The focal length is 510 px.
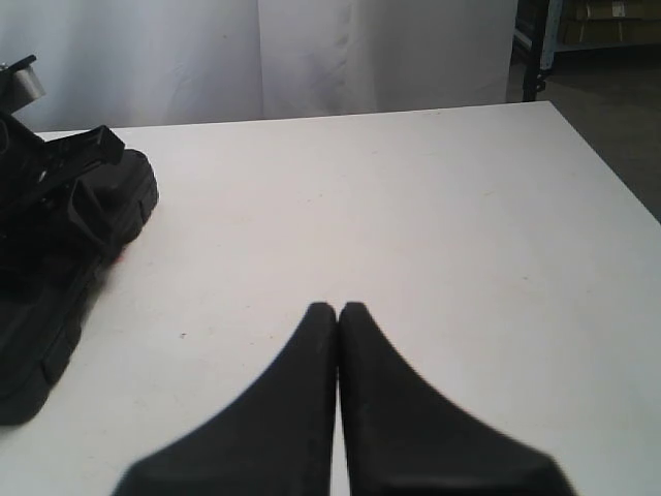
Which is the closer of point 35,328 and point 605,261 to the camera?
point 35,328

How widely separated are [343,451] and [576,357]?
16.2 centimetres

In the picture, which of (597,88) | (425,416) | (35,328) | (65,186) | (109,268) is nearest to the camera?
(425,416)

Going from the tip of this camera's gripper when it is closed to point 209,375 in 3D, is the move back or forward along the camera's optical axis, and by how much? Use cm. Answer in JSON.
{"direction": "forward", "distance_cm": 21.6}

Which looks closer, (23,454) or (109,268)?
(23,454)

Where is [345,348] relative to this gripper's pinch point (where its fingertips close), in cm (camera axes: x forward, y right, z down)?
(-2.4, 0.1, -1.1)

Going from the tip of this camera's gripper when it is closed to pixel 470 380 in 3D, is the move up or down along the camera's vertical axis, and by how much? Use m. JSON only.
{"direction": "down", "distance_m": 0.062}

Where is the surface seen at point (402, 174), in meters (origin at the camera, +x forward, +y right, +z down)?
(0.536, 0.077, -0.056)

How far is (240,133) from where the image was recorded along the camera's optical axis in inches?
25.41

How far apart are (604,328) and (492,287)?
77mm

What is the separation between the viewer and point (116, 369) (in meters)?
0.346

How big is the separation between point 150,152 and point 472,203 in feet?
1.255

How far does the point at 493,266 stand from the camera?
40.6 cm

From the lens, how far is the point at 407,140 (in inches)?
23.64

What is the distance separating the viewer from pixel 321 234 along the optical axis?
1.498 ft

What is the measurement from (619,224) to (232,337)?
335 millimetres

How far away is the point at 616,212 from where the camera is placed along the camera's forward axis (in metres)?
0.455

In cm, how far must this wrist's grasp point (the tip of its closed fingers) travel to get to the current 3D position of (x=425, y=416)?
5.3

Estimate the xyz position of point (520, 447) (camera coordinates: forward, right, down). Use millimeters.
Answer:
(60, 22, 26)

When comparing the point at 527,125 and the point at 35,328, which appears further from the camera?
the point at 527,125

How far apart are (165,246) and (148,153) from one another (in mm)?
202

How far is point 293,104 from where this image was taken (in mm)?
803

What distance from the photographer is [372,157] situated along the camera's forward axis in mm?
570

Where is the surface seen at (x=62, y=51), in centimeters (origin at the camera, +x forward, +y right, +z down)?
(77.1, -40.0, -26.4)

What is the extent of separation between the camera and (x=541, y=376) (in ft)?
1.047

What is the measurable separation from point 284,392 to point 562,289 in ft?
1.155

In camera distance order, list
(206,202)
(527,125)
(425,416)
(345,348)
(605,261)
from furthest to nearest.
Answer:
(527,125) → (206,202) → (605,261) → (345,348) → (425,416)
